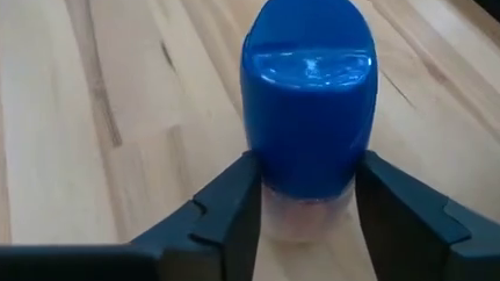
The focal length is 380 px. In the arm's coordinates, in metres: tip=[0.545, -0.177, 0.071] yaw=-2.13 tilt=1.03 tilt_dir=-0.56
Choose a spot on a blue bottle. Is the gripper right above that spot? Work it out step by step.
Blue bottle: pixel (309, 99)
Going straight down, the gripper lands at: (313, 165)
Gap right in the image ≈ -0.003 m
Gap up in the image ≈ 0.004 m
Image right, in the arm's axes = (cos(yaw), sin(yaw)) = (cos(-2.13), sin(-2.13)) = (-0.531, -0.848)
Image up, in the arm's axes = (-sin(yaw), cos(yaw)) = (0.848, -0.531)
Move = gap right × image right + gap up × image up = -0.003 × (-0.531, -0.848) + 0.004 × (0.848, -0.531) = (0.005, 0.000) m
Goal = tip + move = (0.545, -0.177) + (0.005, 0.000) = (0.550, -0.177) m
Distance to move = √(0.005² + 0.000²) = 0.005 m
Lined up (within 0.02 m)? 0.005 < 0.02, so yes
